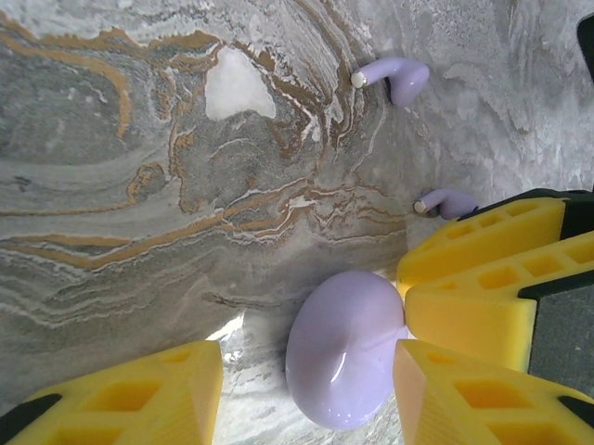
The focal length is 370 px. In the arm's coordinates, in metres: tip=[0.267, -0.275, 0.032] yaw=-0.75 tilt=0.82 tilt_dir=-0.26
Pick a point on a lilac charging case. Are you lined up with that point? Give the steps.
Lilac charging case: pixel (343, 356)
Spot straight below the gripper: (261, 337)
Gap right in the image ~ 0.013 m
Gap up in the image ~ -0.003 m
Image right, in the arm's axes = (cos(yaw), sin(yaw)) = (cos(-0.75), sin(-0.75)) = (0.732, -0.682)
Image up, in the arm's axes = (-sin(yaw), cos(yaw)) = (0.682, 0.732)
Move = gap right * image right + gap up * image up = 0.013 * (0.732, -0.682) + (-0.003) * (0.682, 0.732) = (0.007, -0.011) m
Target = tip + move = (0.267, -0.275) + (0.007, -0.011) = (0.274, -0.286) m
Length of the move = sqrt(0.007**2 + (-0.011)**2) = 0.013 m
Lined up (within 0.02 m)? 0.013 < 0.02, so yes
